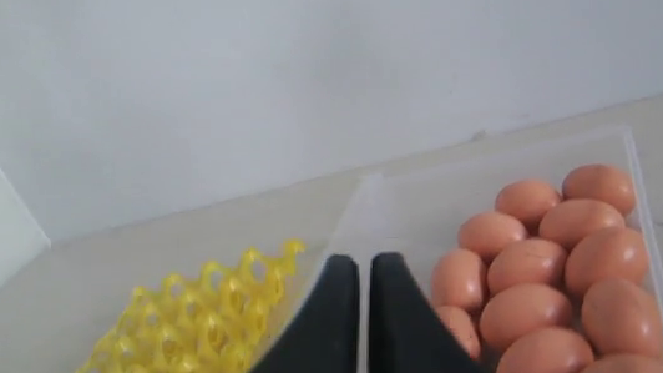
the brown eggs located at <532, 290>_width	0.031 m.
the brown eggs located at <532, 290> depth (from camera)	0.396 m.
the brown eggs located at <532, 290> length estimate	0.059 m.
